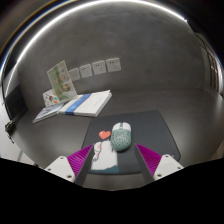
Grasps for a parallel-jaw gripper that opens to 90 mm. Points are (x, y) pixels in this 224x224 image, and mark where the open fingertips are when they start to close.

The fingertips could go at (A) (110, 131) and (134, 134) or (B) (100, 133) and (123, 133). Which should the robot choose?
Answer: A

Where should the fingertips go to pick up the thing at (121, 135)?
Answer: [[109, 137], [134, 136]]

